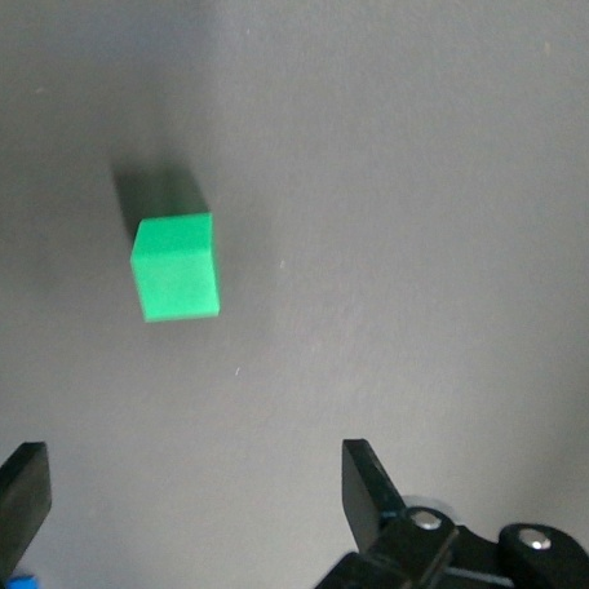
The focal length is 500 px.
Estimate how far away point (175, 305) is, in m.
0.23
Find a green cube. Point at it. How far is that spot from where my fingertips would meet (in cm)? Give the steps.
Where the fingertips would meet: pixel (197, 473), depth ≈ 16.4 cm
Green cube: pixel (175, 252), depth ≈ 21.7 cm
Forward = object depth - fingertip depth = 21.7 - 16.4 = 5.3 cm
Right of the fingertips ≈ -1.3 cm
Down from the fingertips ≈ -7.6 cm
Distance = √(forward² + right² + down²) = √(5.3² + (-1.3)² + (-7.6)²) = 9.4 cm
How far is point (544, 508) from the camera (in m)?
0.40
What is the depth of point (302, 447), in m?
0.34
